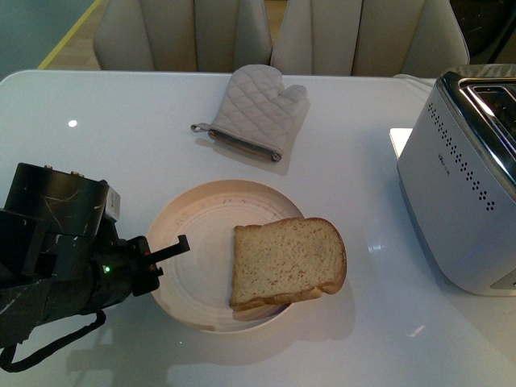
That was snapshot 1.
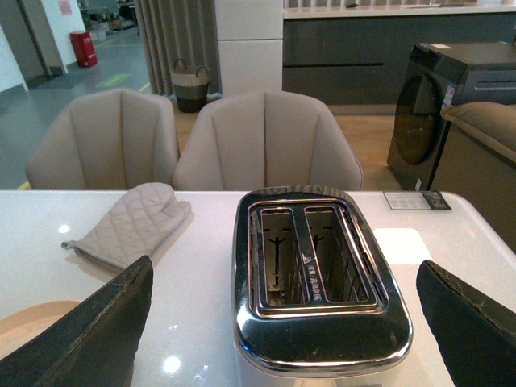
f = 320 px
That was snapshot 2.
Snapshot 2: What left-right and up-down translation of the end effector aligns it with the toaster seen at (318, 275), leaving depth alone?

50mm to the right / 149mm down.

